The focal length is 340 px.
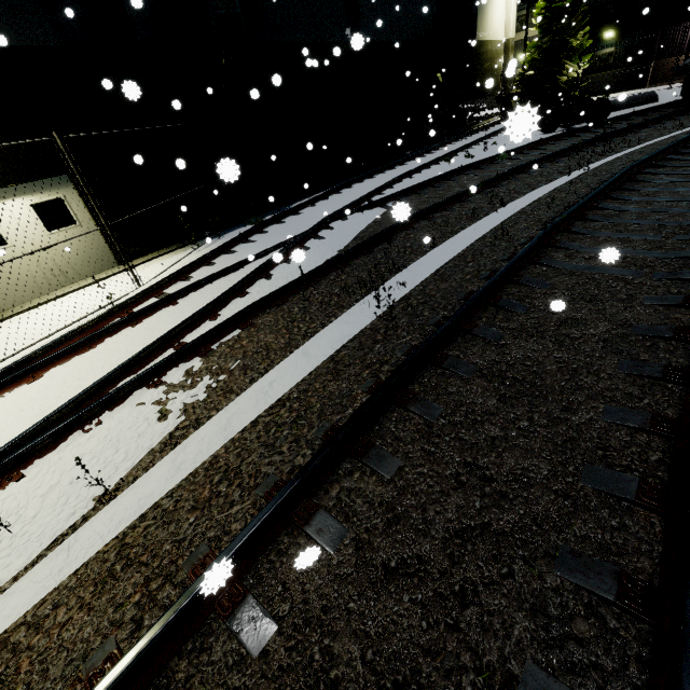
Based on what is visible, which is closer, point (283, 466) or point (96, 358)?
point (283, 466)

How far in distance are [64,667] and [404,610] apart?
2002mm

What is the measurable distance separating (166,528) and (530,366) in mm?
3488

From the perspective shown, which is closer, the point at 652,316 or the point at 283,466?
the point at 283,466

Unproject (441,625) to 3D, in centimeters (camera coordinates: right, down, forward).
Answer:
(51, 150, 184)

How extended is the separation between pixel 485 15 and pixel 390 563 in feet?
111

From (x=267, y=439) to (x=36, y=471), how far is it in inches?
89.0

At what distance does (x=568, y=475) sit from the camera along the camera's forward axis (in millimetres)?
2381

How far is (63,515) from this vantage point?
116 inches

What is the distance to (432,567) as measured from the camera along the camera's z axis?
2.07 m

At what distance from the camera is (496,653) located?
1.71 m

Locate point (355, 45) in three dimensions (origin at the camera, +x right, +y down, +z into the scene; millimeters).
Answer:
(109, -3181, 3668)

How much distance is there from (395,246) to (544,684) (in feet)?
21.1

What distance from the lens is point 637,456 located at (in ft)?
7.86

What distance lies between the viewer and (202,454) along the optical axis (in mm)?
3363

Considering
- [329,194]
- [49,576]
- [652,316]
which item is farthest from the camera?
[329,194]

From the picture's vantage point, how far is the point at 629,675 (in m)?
1.56

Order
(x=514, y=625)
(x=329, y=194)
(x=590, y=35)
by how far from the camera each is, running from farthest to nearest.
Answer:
(x=590, y=35) → (x=329, y=194) → (x=514, y=625)

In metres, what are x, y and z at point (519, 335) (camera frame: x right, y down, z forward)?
(1.91, -0.10, 3.78)

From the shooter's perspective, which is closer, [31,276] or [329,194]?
[31,276]

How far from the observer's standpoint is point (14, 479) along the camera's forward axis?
327 cm

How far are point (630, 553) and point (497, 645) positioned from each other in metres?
0.92

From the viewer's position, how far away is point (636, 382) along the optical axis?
2.94 metres
